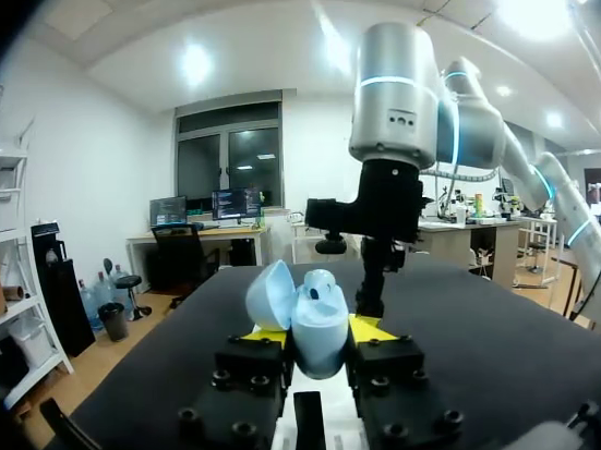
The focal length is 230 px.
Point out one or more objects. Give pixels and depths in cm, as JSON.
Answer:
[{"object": "pale blue earbud case", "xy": [311, 318], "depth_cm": 8.8}]

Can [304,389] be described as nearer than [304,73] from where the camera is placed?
Yes

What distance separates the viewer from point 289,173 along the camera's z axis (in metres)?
2.800

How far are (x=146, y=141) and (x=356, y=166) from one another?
109.15 inches

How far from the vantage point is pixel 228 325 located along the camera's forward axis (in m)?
0.333

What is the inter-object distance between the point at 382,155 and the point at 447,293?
0.333m

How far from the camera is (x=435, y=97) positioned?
0.183 m

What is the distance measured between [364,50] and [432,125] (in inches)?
4.78

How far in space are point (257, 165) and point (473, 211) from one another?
2533mm

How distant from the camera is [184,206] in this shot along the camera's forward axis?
241.0cm

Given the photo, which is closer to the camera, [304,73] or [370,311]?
[370,311]

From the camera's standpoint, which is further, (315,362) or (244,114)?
(244,114)

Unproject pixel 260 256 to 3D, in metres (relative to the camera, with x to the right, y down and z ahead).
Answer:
(-0.388, 0.300, 2.161)

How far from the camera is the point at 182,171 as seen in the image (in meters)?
2.948

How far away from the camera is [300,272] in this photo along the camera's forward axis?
60.0 centimetres

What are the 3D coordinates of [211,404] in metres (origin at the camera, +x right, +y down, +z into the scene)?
(-0.030, 0.055, 0.051)

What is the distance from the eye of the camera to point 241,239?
2.222 metres

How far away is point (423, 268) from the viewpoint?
538mm
